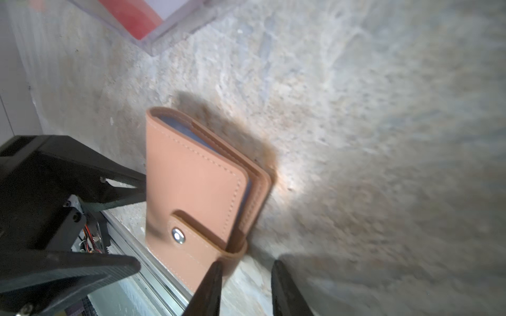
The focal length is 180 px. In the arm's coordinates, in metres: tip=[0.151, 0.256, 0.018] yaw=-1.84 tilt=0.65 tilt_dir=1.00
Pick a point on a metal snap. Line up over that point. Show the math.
Metal snap: at (178, 235)
Where the gripper would land: (257, 256)
Error right in the image ~ -0.042 m
Error up in the image ~ 0.008 m
Image right, in the arm's axes = (cos(yaw), sin(yaw)) = (cos(-1.84), sin(-1.84)) = (-0.266, -0.964)
Image up, in the arm's axes = (-sin(yaw), cos(yaw)) = (0.964, -0.266)
Move = error right * image right + error up * image up = -0.042 * (-0.266, -0.964) + 0.008 * (0.964, -0.266) = (0.019, 0.038) m
Target = tip + move = (0.151, 0.256) + (0.019, 0.038) = (0.170, 0.294) m
Distance to move = sqrt(0.019**2 + 0.038**2) = 0.042 m
Lined up before moving (within 0.02 m)? 0.042 >= 0.02, so no
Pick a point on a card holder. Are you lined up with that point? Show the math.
Card holder: at (208, 187)
Where the gripper would land: (257, 256)
Error right in the image ~ -0.016 m
Error up in the image ~ 0.042 m
Image right, in the arm's axes = (cos(yaw), sin(yaw)) = (cos(-1.84), sin(-1.84)) = (-0.266, -0.964)
Image up, in the arm's axes = (-sin(yaw), cos(yaw)) = (0.964, -0.266)
Move = error right * image right + error up * image up = -0.016 * (-0.266, -0.964) + 0.042 * (0.964, -0.266) = (0.045, 0.004) m
Target = tip + move = (0.151, 0.256) + (0.045, 0.004) = (0.196, 0.260) m
Distance to move = sqrt(0.045**2 + 0.004**2) = 0.045 m
Lined up (within 0.02 m)? 0.045 >= 0.02, so no
